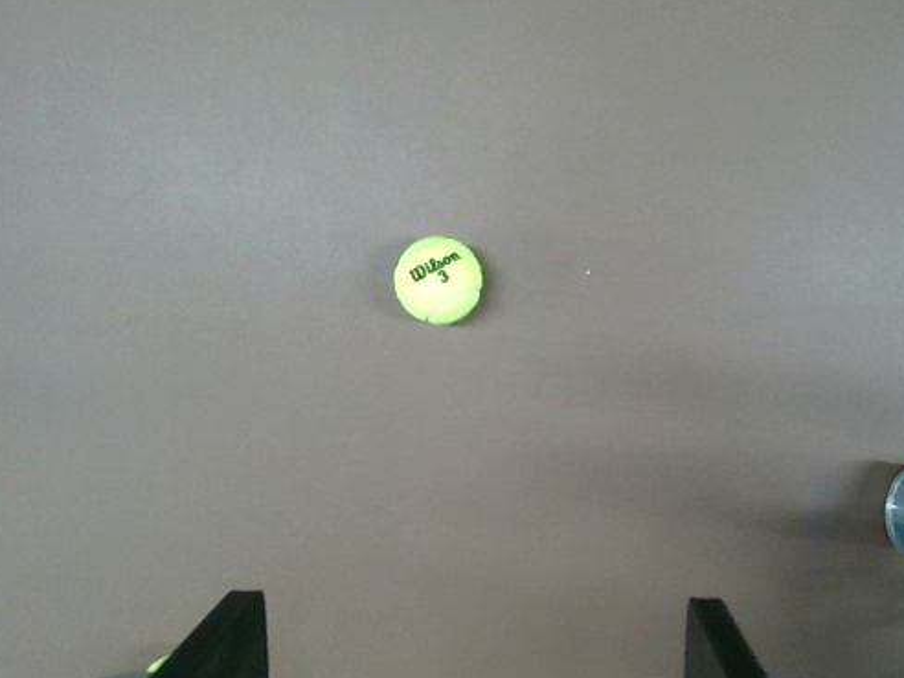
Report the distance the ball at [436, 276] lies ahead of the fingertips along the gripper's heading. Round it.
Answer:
About 38 centimetres.
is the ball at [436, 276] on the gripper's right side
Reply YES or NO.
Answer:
NO
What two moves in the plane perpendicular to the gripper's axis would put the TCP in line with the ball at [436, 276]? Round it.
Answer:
Left 6 centimetres, up 10 centimetres.
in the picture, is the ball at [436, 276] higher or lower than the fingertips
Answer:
Higher.
